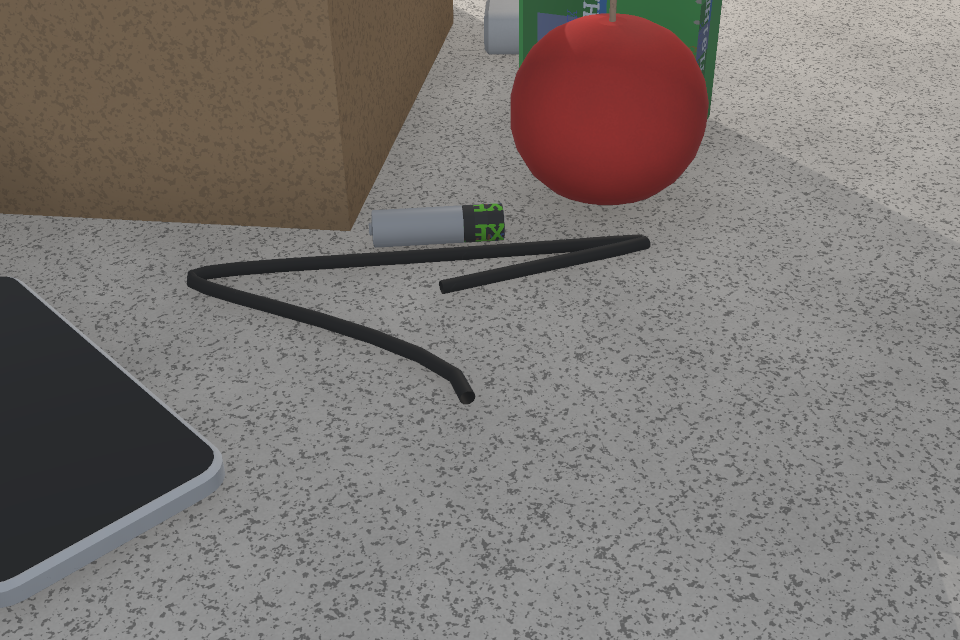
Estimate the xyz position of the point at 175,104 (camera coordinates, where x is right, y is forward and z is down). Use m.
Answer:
(-0.114, 0.390, -0.081)

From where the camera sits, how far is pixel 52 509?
0.271 m

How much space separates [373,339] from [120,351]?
0.084 m

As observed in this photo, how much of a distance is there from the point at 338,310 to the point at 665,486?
0.445 feet

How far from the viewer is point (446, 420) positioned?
31.1cm

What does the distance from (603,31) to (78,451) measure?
23.5 cm

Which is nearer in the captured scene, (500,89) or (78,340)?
(78,340)

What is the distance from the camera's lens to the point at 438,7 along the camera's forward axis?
0.571 metres

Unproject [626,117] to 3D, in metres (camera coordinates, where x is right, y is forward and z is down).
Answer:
(0.053, 0.377, -0.073)

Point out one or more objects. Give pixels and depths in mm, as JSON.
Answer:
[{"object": "battery", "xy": [437, 225], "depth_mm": 391}]

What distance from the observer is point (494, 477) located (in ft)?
0.951

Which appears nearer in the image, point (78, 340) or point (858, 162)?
point (78, 340)

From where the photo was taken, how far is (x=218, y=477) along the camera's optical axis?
285 millimetres

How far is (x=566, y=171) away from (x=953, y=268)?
5.71 inches

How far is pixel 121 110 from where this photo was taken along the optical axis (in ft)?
1.294

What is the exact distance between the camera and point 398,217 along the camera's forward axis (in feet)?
1.281

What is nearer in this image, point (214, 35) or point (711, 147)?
point (214, 35)

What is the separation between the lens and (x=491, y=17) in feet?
1.840
